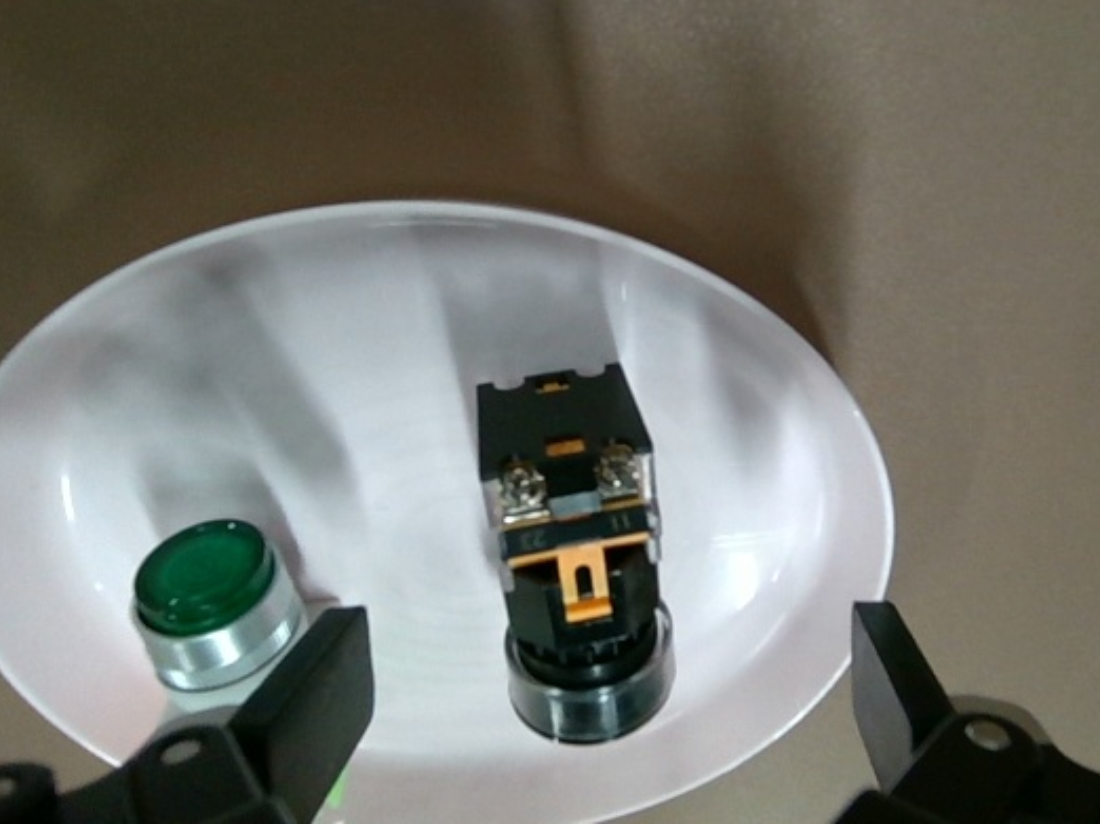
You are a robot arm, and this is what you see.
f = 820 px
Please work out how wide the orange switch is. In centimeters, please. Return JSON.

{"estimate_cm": 2.7}

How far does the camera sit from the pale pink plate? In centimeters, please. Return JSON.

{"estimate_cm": 15.9}

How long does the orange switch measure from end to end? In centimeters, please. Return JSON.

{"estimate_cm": 7.1}

